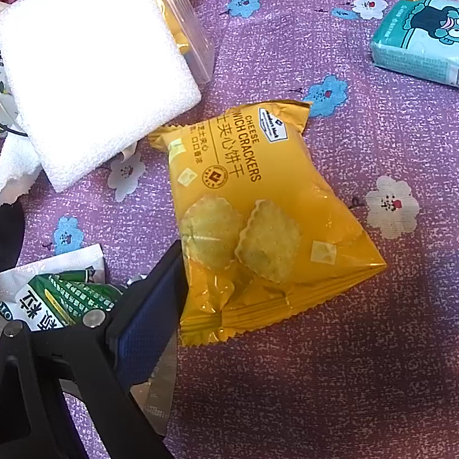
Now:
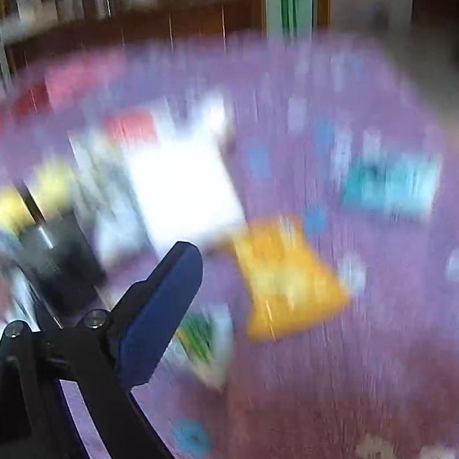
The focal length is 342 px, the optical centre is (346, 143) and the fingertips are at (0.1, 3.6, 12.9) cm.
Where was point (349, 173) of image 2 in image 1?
[383, 29]
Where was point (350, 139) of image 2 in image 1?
out of view
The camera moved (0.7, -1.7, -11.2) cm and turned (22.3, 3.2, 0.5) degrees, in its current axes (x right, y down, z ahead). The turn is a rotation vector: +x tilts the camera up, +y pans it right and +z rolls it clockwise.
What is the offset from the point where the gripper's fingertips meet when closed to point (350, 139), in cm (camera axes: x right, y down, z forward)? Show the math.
Match in image 1: out of view, so can't triangulate
Estimated depth ~ 34.5 cm
Right of the camera = (x - centre x) * depth / focal length = (350 - 346) * 34.5 / 342 = 0.4 cm
Down from the camera = (y - centre y) * depth / focal length = (139 - 143) * 34.5 / 342 = -0.4 cm
From the fingertips = (right, down, depth) - fingertips = (0.4, -0.4, 34.5) - (0.1, 3.6, 12.9) = (0.3, -4.0, 21.6) cm
Between the fingers? no
